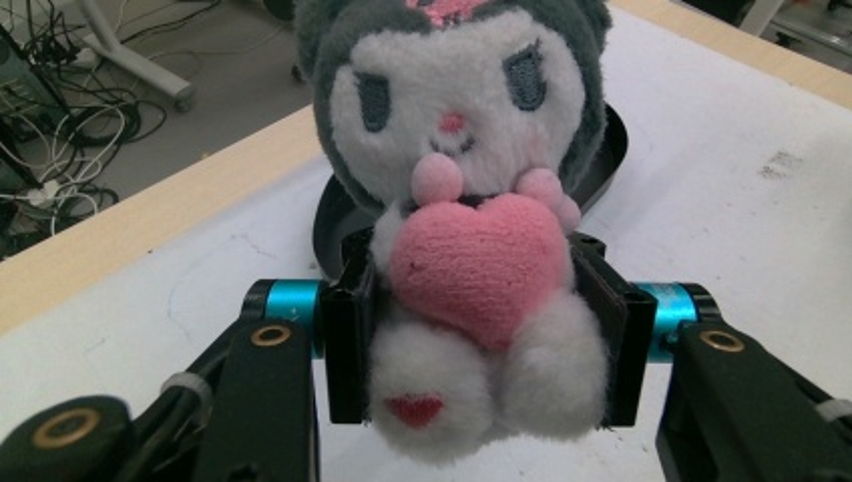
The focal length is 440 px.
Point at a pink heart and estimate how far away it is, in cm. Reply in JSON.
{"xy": [477, 256], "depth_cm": 5.9}
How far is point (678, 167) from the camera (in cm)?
39.0
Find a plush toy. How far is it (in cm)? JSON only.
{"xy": [457, 81], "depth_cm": 6.4}
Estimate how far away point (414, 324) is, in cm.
6.9
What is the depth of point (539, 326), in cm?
6.4
